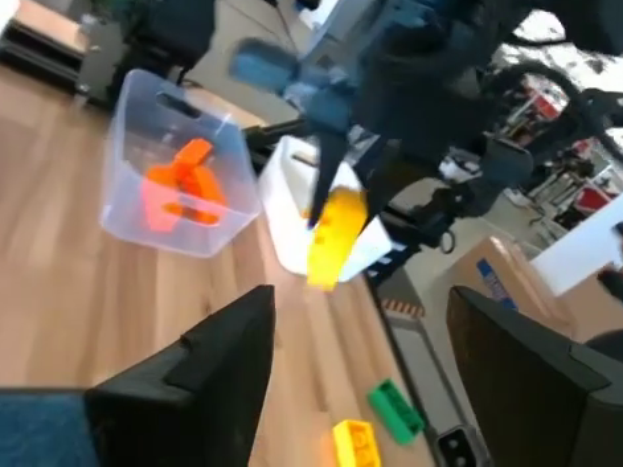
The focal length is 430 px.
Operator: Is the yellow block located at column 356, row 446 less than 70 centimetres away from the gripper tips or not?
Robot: yes
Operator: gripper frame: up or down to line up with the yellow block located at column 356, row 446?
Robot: down
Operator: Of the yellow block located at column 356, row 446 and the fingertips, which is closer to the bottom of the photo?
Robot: the yellow block located at column 356, row 446
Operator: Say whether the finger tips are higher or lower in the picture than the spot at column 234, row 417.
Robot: higher
